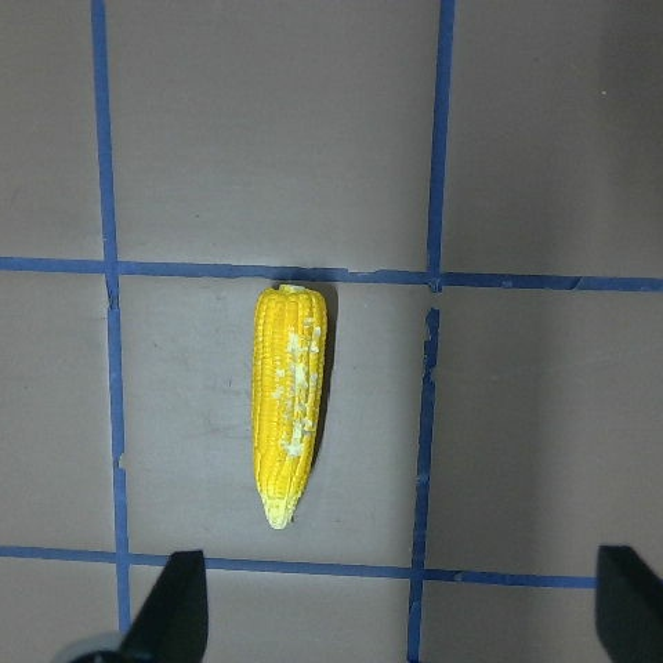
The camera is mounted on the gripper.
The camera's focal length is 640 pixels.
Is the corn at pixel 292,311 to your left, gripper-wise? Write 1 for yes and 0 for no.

1

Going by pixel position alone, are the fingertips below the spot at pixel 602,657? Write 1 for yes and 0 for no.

0.

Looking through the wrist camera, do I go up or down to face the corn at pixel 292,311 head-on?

The gripper should go up.

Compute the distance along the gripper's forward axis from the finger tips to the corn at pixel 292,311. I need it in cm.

Looks like 27.9 cm.

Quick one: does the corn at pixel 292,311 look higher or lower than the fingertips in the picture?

The corn at pixel 292,311 is higher in the picture.

